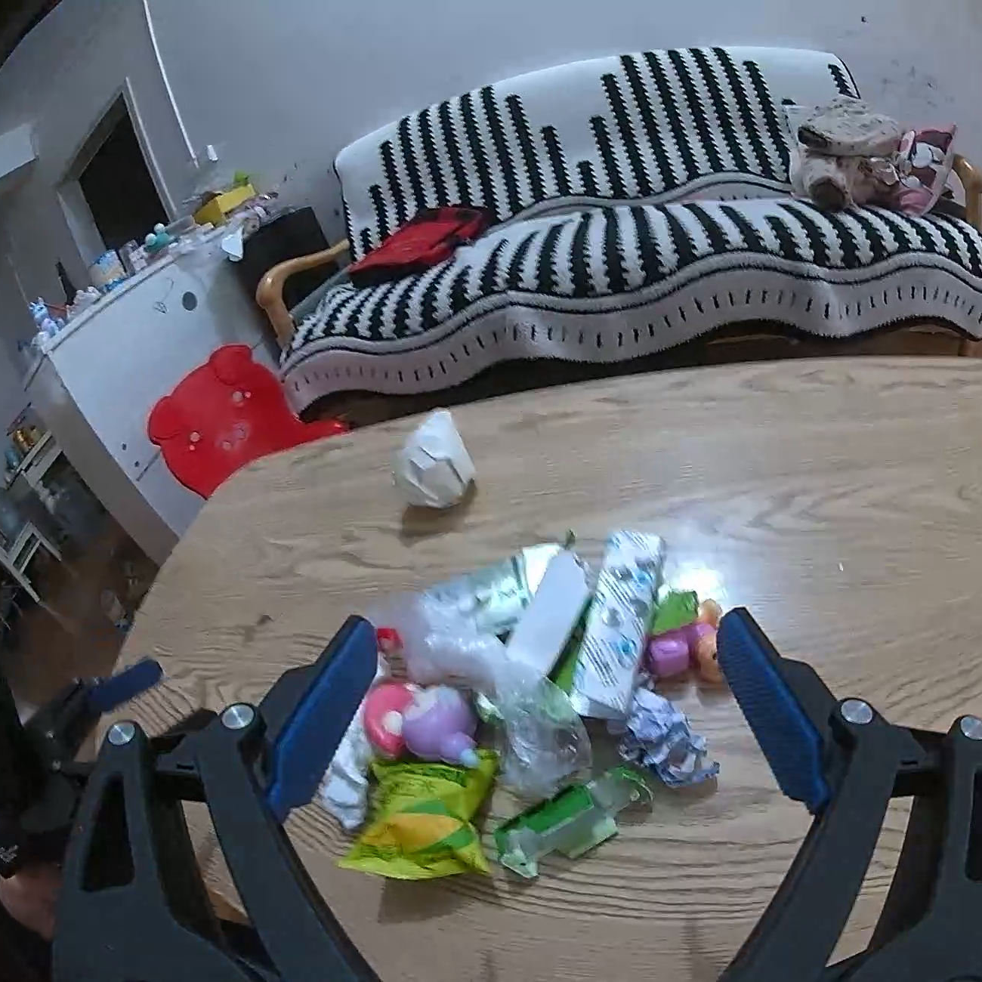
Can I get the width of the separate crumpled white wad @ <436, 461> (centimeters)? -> Looks like 6.5 cm.
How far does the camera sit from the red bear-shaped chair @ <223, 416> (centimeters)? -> 85.2 cm.
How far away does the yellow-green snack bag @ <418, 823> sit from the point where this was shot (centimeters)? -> The camera is 17.1 cm from the yellow-green snack bag @ <418, 823>.
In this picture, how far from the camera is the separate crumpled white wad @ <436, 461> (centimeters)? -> 36.2 cm, roughly.
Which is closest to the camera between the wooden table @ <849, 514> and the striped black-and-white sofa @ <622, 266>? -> Pretty sure it's the wooden table.
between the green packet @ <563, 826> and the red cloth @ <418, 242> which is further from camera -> That's the red cloth.
